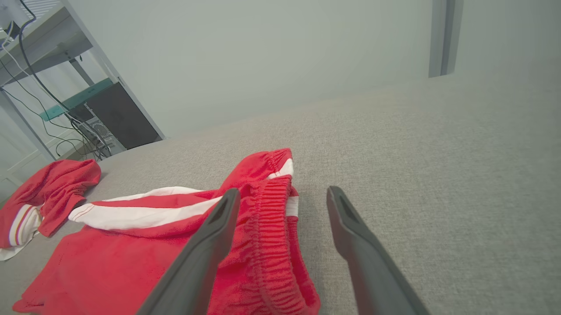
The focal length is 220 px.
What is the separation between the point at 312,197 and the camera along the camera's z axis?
0.648 ft

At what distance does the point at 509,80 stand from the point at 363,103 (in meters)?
0.17

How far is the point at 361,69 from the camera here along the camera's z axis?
1.960 feet

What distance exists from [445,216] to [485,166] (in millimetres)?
64

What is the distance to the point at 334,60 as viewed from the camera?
1.947 feet

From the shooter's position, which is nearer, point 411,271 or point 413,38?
point 411,271

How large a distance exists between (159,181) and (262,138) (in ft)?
0.53

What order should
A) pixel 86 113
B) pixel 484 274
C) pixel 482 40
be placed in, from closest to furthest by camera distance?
pixel 484 274 → pixel 482 40 → pixel 86 113

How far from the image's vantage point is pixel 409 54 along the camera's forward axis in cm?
55.5

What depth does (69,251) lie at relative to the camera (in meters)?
0.23

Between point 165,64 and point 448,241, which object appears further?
point 165,64

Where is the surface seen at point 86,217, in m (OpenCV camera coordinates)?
(-0.230, 0.074, 0.254)

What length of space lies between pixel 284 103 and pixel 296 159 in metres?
0.48

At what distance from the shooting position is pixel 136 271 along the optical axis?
168mm

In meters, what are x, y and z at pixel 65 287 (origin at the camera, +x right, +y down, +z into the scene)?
(-0.191, 0.118, 0.185)

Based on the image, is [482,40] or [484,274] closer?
[484,274]

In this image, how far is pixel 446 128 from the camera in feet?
0.71

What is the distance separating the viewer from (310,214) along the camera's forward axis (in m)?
0.18

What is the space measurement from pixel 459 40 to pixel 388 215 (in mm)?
609

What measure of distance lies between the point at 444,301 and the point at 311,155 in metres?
0.16

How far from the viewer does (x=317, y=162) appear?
233 millimetres

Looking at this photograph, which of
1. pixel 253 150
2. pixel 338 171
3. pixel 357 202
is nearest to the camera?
pixel 357 202

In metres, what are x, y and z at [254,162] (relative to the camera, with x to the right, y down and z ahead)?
(-0.018, 0.005, 0.165)
